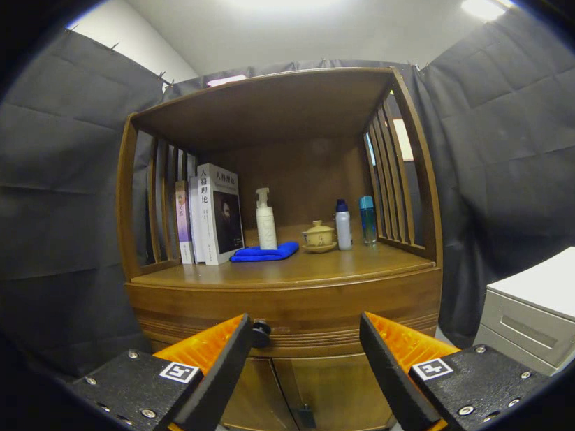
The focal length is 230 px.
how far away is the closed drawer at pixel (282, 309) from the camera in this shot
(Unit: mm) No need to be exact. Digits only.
305
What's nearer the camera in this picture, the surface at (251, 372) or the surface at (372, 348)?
surface at (372, 348)
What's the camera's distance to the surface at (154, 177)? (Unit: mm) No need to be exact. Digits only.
481
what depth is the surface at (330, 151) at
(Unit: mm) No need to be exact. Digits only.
686
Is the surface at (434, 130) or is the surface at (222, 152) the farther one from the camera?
surface at (434, 130)
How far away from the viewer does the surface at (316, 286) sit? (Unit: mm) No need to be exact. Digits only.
306
